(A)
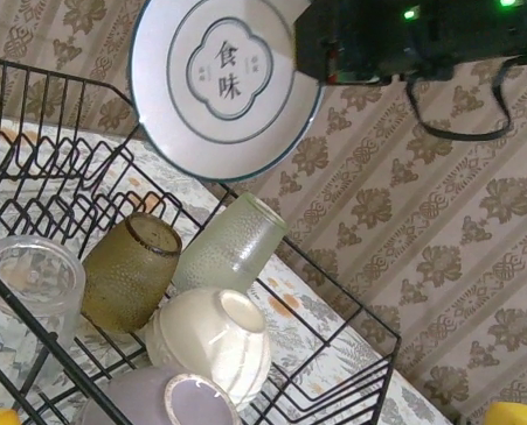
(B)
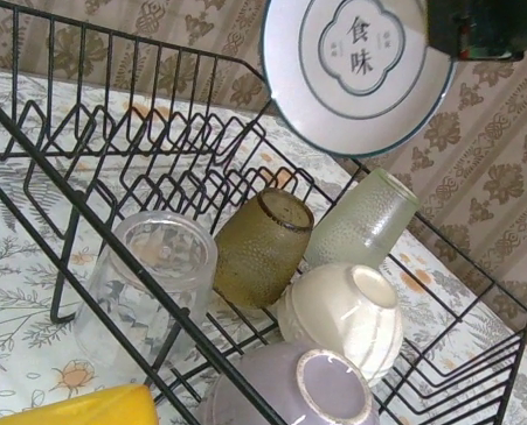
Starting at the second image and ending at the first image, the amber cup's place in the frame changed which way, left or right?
left
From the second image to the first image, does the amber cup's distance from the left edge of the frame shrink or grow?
shrink
